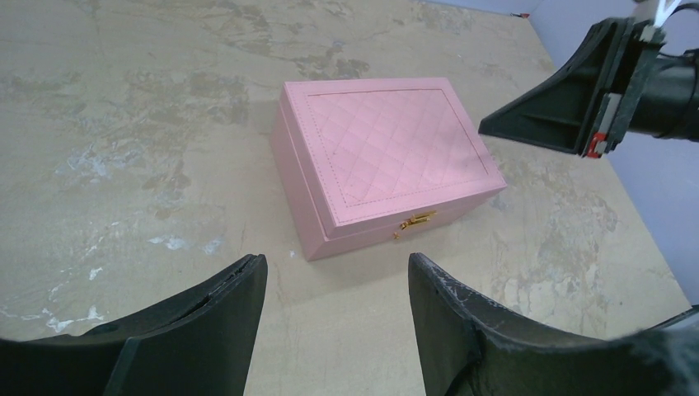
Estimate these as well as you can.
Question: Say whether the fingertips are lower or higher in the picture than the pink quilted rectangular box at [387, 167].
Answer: In the picture, the fingertips appear lower than the pink quilted rectangular box at [387, 167].

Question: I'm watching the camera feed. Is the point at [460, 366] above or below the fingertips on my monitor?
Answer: In the shot, the point at [460, 366] is below the fingertips.

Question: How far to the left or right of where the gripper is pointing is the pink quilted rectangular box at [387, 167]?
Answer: It comes to 0.042 m right.

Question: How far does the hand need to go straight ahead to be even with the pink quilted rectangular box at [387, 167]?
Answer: 0.197 m.

